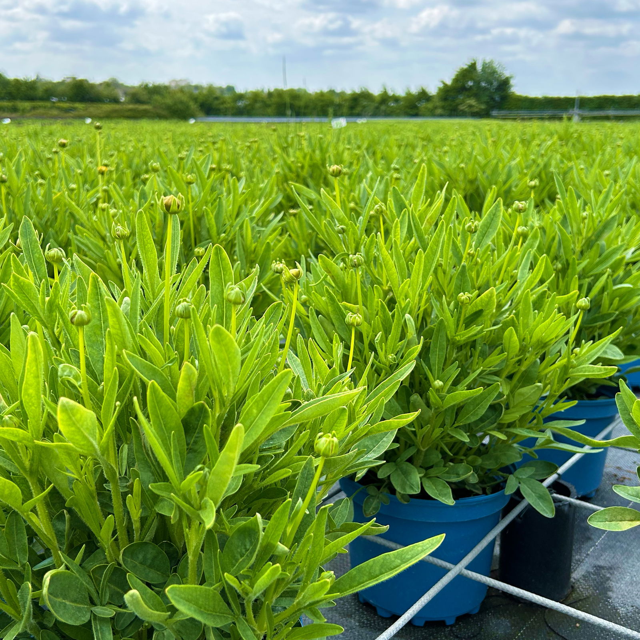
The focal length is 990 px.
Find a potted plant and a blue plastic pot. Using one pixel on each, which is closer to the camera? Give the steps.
Potted plant: pixel (453, 371), depth ≈ 102.9 cm
Blue plastic pot: pixel (424, 574), depth ≈ 115.3 cm
Compare the depths: 102.9 < 115.3
Closer to the camera: potted plant
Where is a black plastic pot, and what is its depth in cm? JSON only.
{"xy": [540, 547], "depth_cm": 121.0}
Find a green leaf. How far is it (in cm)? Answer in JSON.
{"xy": [383, 566], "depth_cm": 74.1}
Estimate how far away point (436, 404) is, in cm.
102.3
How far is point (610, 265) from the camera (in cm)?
127.6
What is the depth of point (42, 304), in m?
0.804
